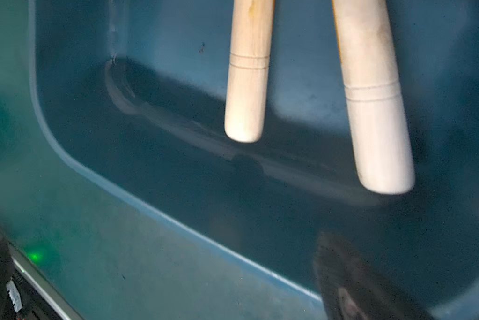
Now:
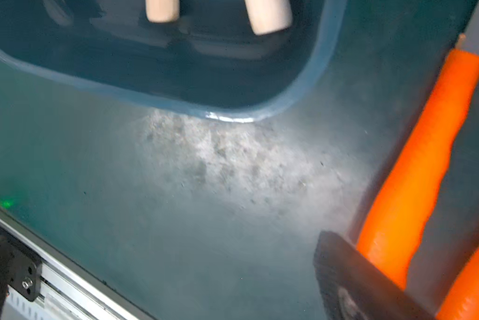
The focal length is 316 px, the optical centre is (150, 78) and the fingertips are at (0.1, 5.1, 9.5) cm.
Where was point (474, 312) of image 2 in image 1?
out of view
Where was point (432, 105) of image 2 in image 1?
out of view
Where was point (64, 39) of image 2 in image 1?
[122, 134]
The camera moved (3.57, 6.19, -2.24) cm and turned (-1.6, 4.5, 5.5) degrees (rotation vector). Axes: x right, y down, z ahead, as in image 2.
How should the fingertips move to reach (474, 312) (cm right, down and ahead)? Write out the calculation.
Same point in image 1: out of view, so can't triangulate
Estimated depth ≈ 18.1 cm
Right of the camera ≈ 18.7 cm
Down from the camera ≈ 12.6 cm
Offset = (right, down, depth) - fingertips = (18.7, 12.6, 18.1) - (0.1, 5.1, 9.5) = (18.6, 7.5, 8.6) cm
Would closing now pinch that exact spot? no
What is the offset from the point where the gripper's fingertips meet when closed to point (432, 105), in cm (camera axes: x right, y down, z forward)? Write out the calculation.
Same point in image 1: out of view, so can't triangulate
Estimated depth ≈ 17.6 cm
Right of the camera = (x - centre x) * depth / focal length = (432 - 150) * 17.6 / 316 = 15.7 cm
Down from the camera = (y - centre y) * depth / focal length = (105 - 78) * 17.6 / 316 = 1.5 cm
Offset = (right, down, depth) - fingertips = (15.7, 1.5, 17.6) - (0.1, 5.1, 9.5) = (15.6, -3.6, 8.1) cm
Would closing now pinch that exact spot? no
